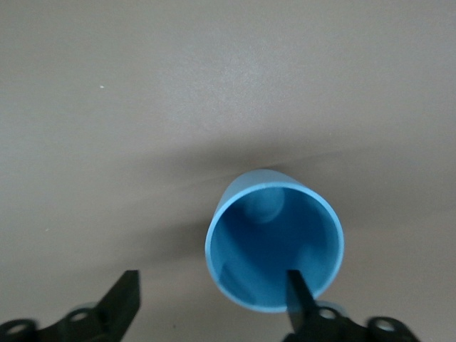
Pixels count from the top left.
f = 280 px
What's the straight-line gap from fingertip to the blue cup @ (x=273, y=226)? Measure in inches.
about 4.1 inches
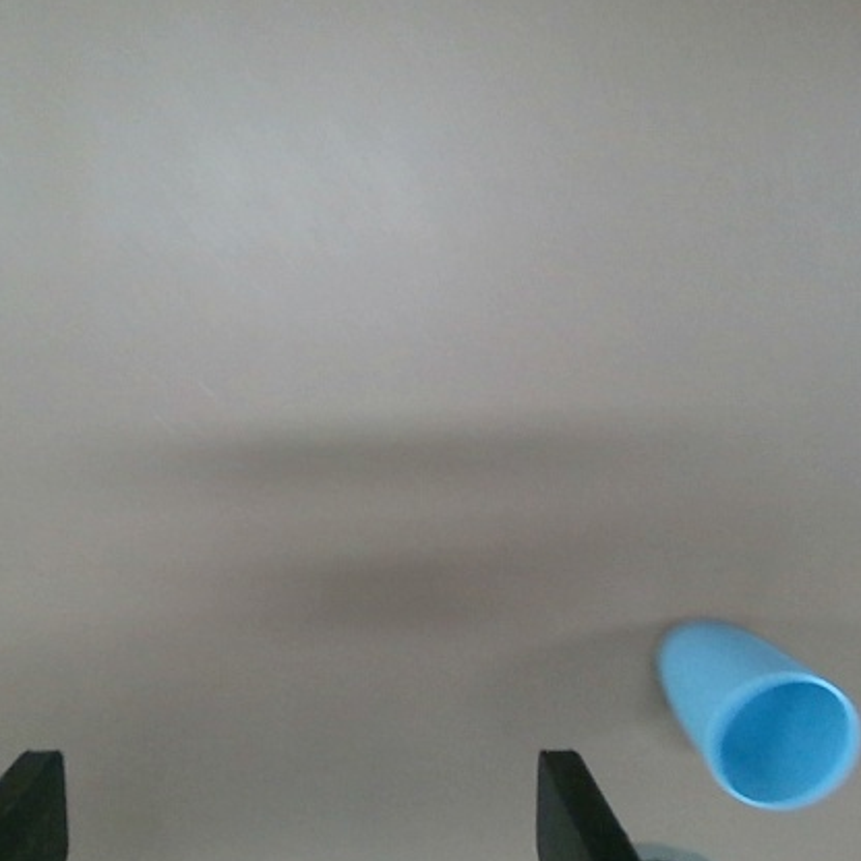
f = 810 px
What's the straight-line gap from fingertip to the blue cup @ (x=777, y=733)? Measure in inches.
about 15.9 inches
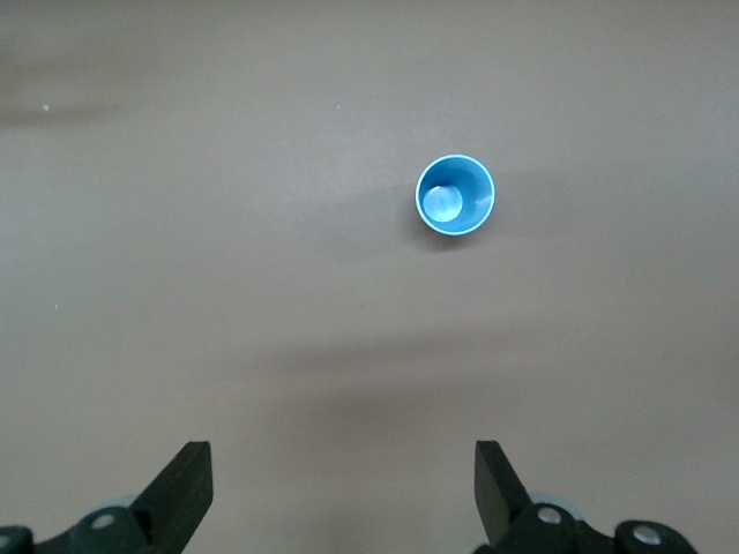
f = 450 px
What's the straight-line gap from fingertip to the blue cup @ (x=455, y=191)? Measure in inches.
about 16.5 inches
